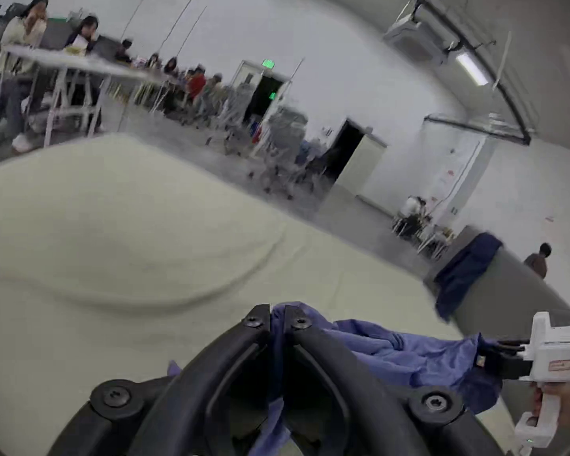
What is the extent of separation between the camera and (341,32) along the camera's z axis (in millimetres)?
4885

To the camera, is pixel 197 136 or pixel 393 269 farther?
pixel 197 136

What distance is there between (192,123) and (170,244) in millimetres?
4488

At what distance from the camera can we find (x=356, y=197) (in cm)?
730.3

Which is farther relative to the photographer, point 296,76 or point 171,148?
point 296,76

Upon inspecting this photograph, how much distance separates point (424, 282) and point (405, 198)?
706.2cm

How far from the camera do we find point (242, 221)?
2.531 ft

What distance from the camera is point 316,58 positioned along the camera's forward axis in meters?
5.283

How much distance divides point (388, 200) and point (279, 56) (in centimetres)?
592.1

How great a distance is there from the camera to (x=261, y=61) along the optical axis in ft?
17.261

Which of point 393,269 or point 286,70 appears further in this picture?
point 286,70

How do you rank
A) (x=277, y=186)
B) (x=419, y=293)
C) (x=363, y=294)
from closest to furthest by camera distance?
(x=363, y=294) < (x=419, y=293) < (x=277, y=186)

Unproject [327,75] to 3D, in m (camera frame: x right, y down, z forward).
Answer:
(1.276, -4.465, 5.534)

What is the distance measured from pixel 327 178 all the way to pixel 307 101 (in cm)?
255.1

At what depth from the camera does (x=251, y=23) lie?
466.3 centimetres

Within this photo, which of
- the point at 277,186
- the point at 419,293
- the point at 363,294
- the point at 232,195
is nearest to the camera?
the point at 363,294

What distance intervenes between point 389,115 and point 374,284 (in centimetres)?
709.7

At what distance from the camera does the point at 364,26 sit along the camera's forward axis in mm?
4752

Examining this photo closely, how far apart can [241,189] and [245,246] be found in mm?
1957

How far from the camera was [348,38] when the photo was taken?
4981mm

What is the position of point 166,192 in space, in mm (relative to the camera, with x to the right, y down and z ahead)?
(-385, -110, 656)

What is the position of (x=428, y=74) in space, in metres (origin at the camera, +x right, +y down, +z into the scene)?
(4.924, -5.053, 5.353)

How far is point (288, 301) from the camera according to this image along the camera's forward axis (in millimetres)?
532
